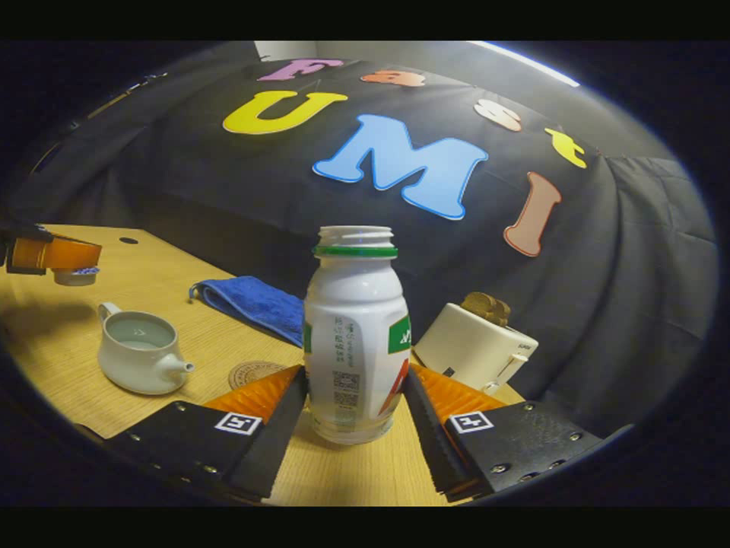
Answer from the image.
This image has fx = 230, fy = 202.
Input: At what distance from the camera does the coaster at pixel [253, 372] appear? No need to be exact. Tell me briefly.
Output: Around 21 cm.
Input: At what distance from the camera does the spot at [493, 344] appear? No need to be exact. Tell me briefly.
Output: Around 30 cm.
Input: At what distance from the camera does the bench at pixel [171, 290] appear? No need to be exact. Tell me briefly.
Output: Around 29 cm.
Input: At what distance from the camera does the spot at [200, 195] appear? No need to be exact. Tell me briefly.
Output: Around 50 cm.
Input: At what distance from the camera does the spot at [192, 309] appear? No need to be exact. Tell me briefly.
Output: Around 28 cm.
Input: At what distance from the camera does the spot at [283, 186] appear? No need to be exact. Tell me briefly.
Output: Around 49 cm.
Input: Which one is closer up, the spot at [202, 299] or the spot at [282, 183]? Tell me briefly.
Output: The closer one is the spot at [202, 299].
Input: Depth estimate for the spot at [525, 326], please. No need to be exact. Tell me briefly.
Output: The spot at [525, 326] sits about 53 cm away.
